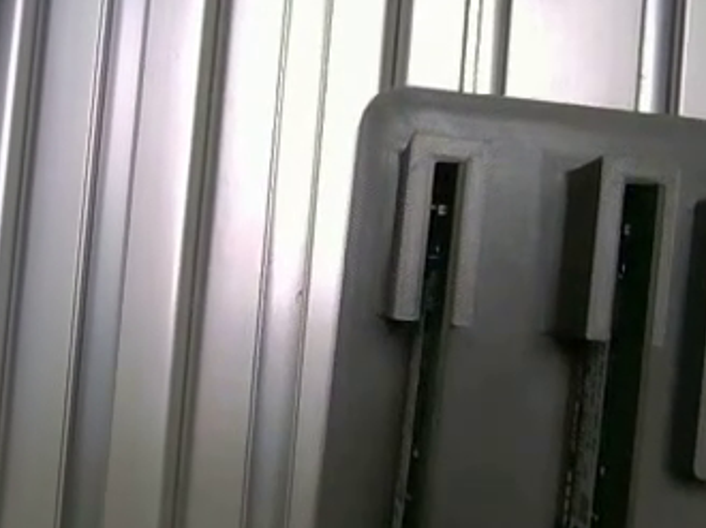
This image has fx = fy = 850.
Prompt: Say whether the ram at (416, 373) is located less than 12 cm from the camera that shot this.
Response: nope

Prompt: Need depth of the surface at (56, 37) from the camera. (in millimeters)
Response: 187 mm

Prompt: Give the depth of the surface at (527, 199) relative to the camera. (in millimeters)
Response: 181 mm

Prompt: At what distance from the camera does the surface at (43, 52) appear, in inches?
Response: 7.4 in

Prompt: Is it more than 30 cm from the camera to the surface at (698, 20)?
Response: nope

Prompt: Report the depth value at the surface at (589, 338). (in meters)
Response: 0.158 m

